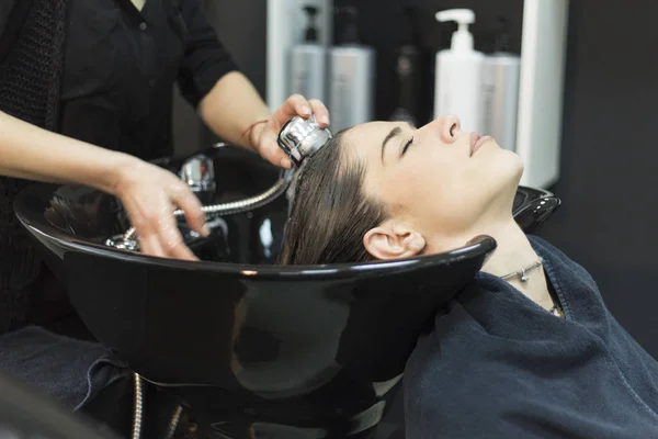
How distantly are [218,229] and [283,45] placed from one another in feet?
2.38

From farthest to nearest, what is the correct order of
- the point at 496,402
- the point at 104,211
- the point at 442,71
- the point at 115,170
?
1. the point at 442,71
2. the point at 104,211
3. the point at 115,170
4. the point at 496,402

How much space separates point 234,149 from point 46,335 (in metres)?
0.45

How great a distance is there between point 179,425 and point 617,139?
1.26m

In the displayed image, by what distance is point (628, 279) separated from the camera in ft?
6.47

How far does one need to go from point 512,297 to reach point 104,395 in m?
0.54

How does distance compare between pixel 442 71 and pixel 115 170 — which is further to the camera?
pixel 442 71

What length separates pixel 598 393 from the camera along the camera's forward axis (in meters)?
0.88

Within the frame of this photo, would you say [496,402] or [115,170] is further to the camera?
[115,170]

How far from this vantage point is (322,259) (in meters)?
1.07

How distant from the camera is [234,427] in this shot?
100 centimetres

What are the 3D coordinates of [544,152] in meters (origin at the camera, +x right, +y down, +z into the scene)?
(0.47, -0.15, 1.87)

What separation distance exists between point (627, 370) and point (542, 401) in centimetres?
21

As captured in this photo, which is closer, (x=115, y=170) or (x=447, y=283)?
(x=447, y=283)

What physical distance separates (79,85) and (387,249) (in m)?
0.57

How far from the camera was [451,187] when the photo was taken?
101 centimetres

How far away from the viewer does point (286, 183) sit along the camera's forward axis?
138cm

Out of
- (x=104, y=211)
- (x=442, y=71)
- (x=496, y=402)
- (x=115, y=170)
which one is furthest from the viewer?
(x=442, y=71)

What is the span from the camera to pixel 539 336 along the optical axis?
904 mm

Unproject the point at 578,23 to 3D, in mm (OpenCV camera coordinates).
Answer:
(556, -437, 1910)

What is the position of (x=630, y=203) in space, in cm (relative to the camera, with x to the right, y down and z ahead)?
(68, -4, 194)

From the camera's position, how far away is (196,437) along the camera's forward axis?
41.9 inches

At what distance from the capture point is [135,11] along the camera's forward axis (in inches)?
52.4
